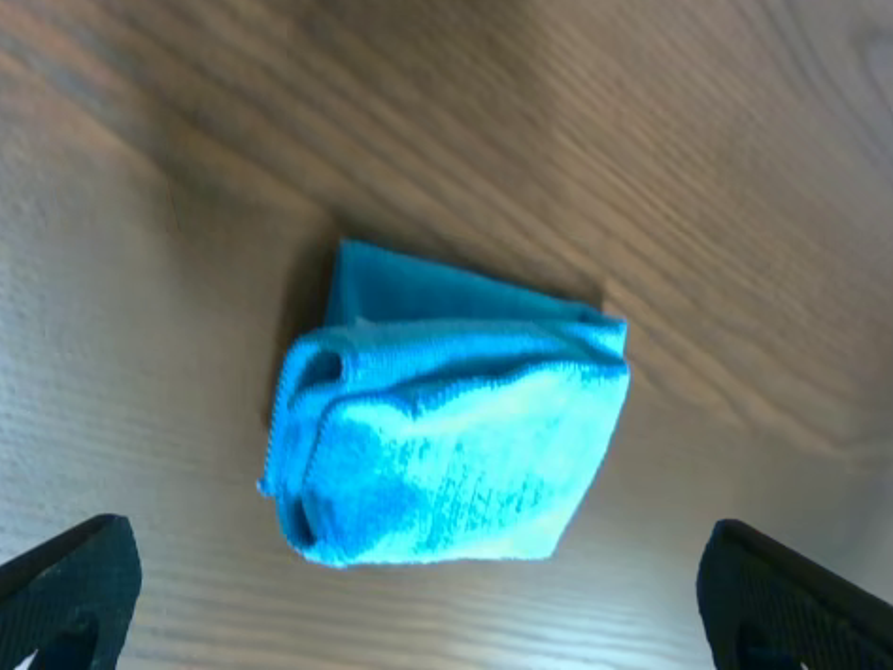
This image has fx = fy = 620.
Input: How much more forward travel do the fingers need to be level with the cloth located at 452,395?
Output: around 10.8cm
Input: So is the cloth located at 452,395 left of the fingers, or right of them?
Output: right
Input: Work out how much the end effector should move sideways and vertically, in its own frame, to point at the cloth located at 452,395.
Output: 1.4cm to the right / 4.0cm down
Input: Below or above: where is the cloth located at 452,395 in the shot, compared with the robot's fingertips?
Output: above
